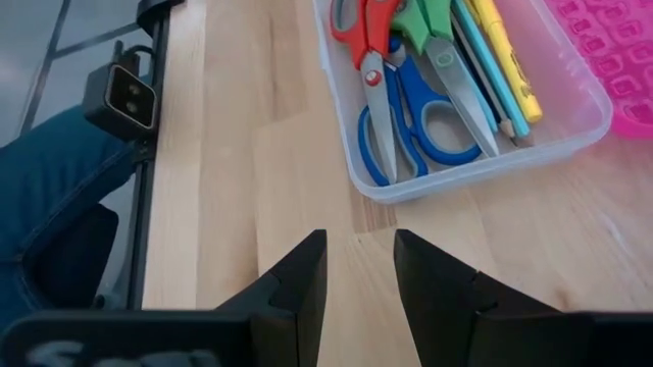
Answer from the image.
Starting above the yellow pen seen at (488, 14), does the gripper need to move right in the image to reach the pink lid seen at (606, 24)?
yes
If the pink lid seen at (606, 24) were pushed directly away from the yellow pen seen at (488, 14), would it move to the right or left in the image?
right
